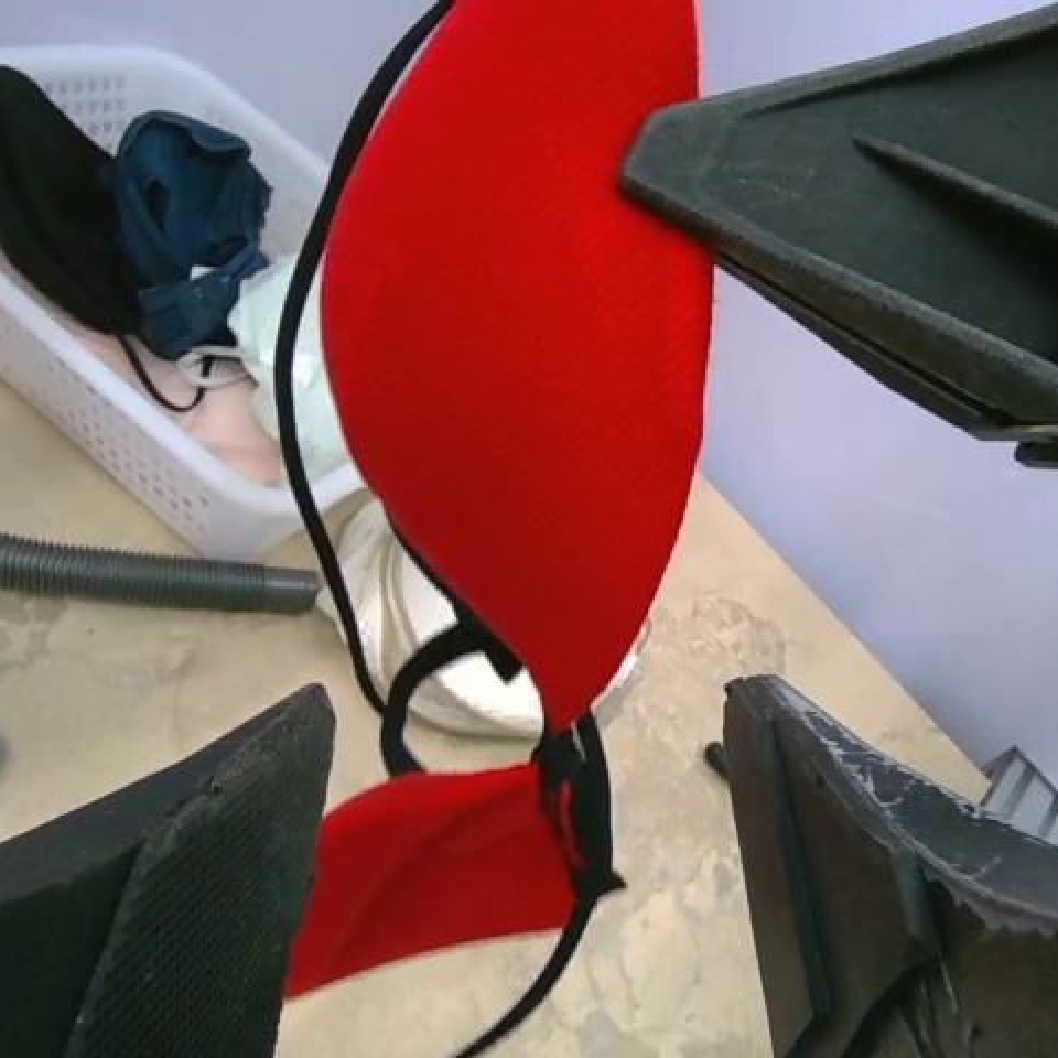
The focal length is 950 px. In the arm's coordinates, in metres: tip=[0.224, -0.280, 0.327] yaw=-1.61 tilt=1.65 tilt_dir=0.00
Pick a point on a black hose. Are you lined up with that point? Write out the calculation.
Black hose: pixel (18, 563)
Where the gripper would land if lowered vertically: below the picture
Offset right in the picture ≈ -0.149 m
Offset up in the picture ≈ 0.225 m
Picture right, in the arm's axes = (cos(yaw), sin(yaw)) = (cos(-1.61), sin(-1.61)) = (-0.039, -0.999)
Picture up, in the arm's axes = (-sin(yaw), cos(yaw)) = (0.999, -0.039)
Move = offset right * picture right + offset up * picture up = -0.149 * (-0.039, -0.999) + 0.225 * (0.999, -0.039) = (0.231, 0.140) m
Target = tip + move = (0.224, -0.280) + (0.231, 0.140) = (0.455, -0.140) m
Length of the move = sqrt(0.231^2 + 0.140^2) = 0.270 m
Lined up (within 0.02 m)? 0.270 >= 0.02, so no
